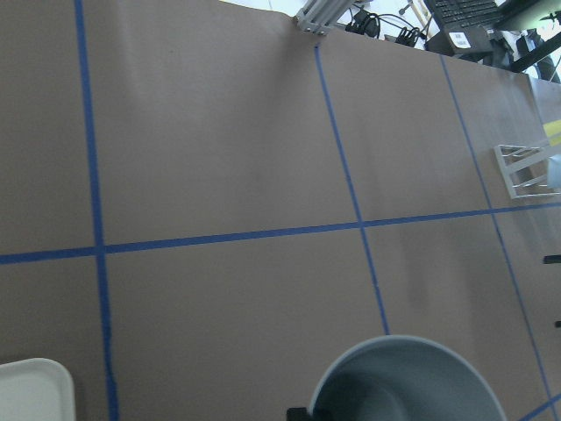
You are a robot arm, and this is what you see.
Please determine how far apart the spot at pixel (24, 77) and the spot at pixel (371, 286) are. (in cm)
54.8 cm
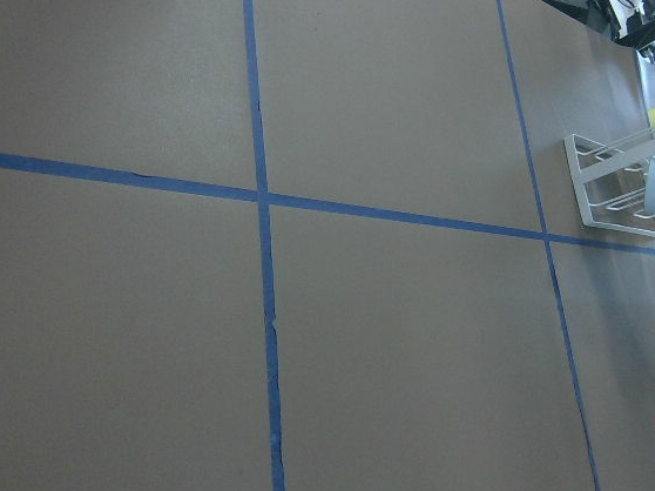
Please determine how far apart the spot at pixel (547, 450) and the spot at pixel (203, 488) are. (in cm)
37.3 cm
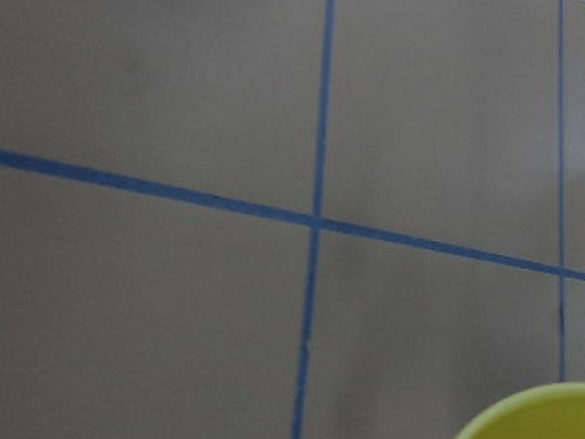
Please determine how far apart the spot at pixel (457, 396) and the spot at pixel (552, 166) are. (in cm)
32.9 cm
